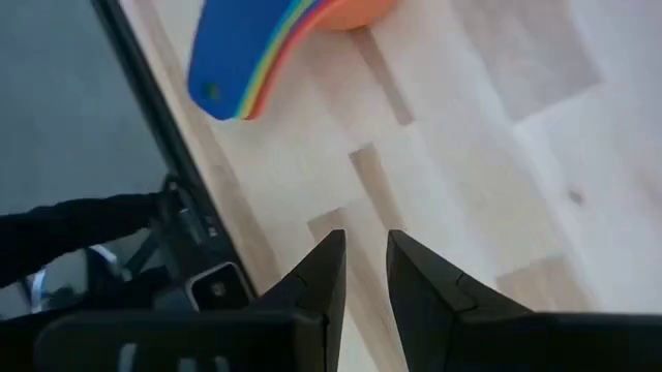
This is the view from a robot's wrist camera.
Prompt: What's the range from the camera to pixel <280, 236> in mm?
Response: 210

Prompt: What's the front-to-back distance from pixel <602, 56> to pixel <156, 128>, relative to the camera in mm?
Response: 69

Prompt: Depth reading at pixel <444, 89> in mm?
Response: 182

Prompt: Could you check which is nearer to the camera, pixel <518, 134> or pixel <294, 73>?
Response: pixel <518, 134>

Prompt: Please report the distance between the lens and pixel <307, 140>. (in mm)
Response: 204

